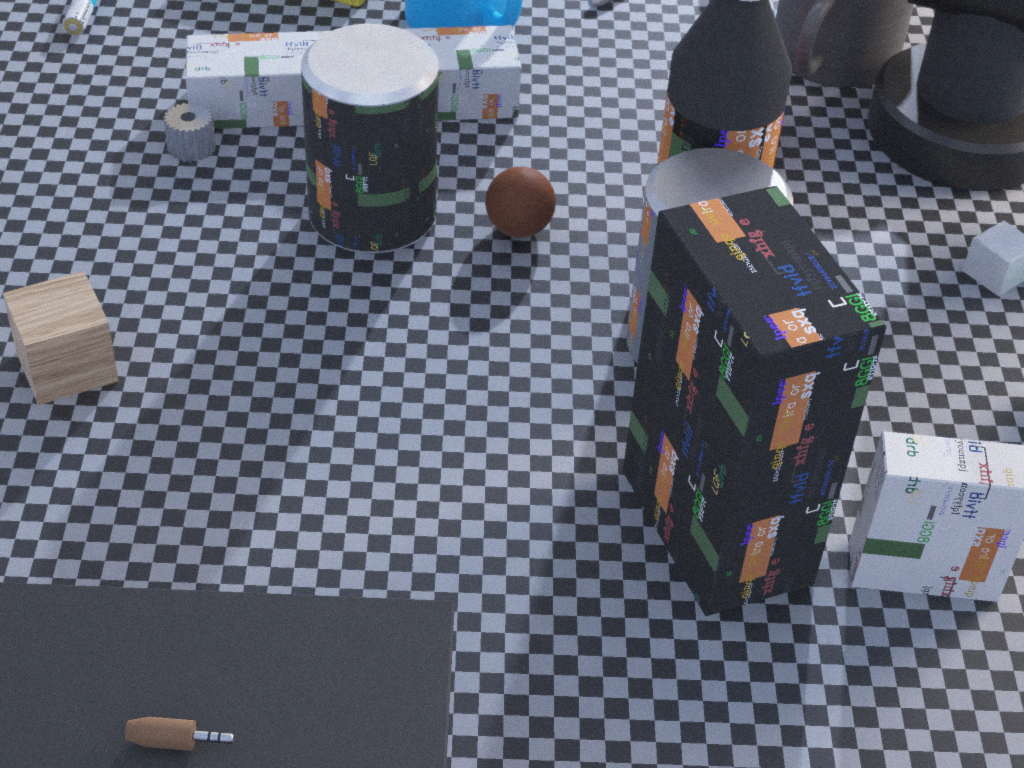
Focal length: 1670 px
**Question:** Length of the straight line joining the can at 370,137 and the ball at 520,201? Report lengths in cm. Round it.
**Answer:** 10

**Question:** Which one is closer up, the can at 370,137 or the surface at 24,594?
**Answer:** surface at 24,594

**Question:** If I drew a straight line from the surface at 853,725 to the battery at 78,16, how long would it be? Report lengths in cm. Round it.
**Answer:** 67

**Question:** What's the extra depth of the battery at 78,16 beyond the cube at 997,258? Report lengths in cm. Round it.
**Answer:** 15

**Question:** Checking: how far is the ball at 520,201 from my camera right now? Report lengths in cm. Round it.
**Answer:** 94

**Question:** Let me know the depth of the surface at 882,405. Report lengths in cm. Round it.
**Answer:** 88

